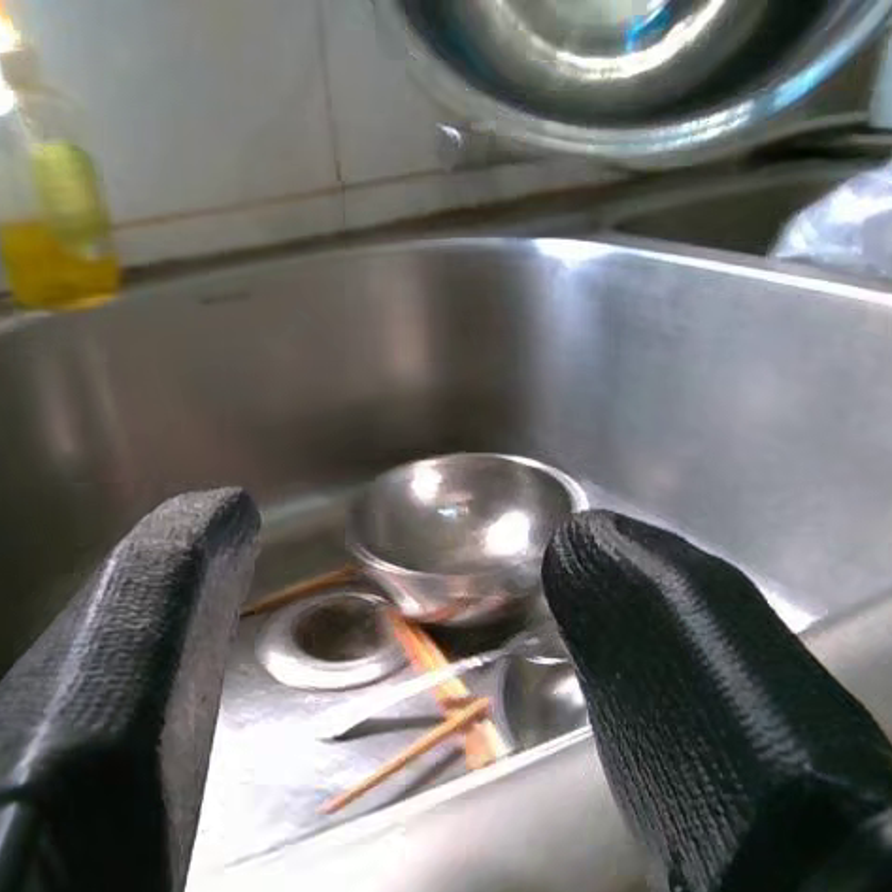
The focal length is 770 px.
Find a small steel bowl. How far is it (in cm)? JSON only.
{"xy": [447, 528], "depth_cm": 52.4}
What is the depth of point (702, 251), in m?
0.455
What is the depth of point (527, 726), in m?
0.386
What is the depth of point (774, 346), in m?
0.407
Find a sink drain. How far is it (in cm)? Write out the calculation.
Location: (330, 642)
Edge pixels: (263, 664), (387, 626)
Span in the image = √((387 − 263)² + (664 − 626)²) = 130 px
Physical span ≈ 8.3 cm
Depth = focal length × physical span / span in the image = 770 × 8.3 / 130 = 49.2 cm
